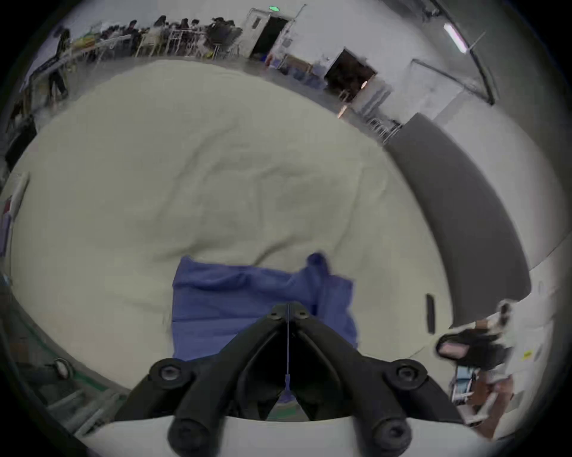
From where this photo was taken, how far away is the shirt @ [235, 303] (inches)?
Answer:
Around 6.1 in.
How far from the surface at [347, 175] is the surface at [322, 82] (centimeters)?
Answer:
Around 601.9 cm.
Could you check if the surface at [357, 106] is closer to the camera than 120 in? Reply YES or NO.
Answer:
NO.
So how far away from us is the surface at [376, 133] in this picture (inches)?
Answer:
Around 179.1 in.
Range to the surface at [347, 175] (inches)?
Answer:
Around 21.2 in.
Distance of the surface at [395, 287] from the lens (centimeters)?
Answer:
Around 37.5 cm.
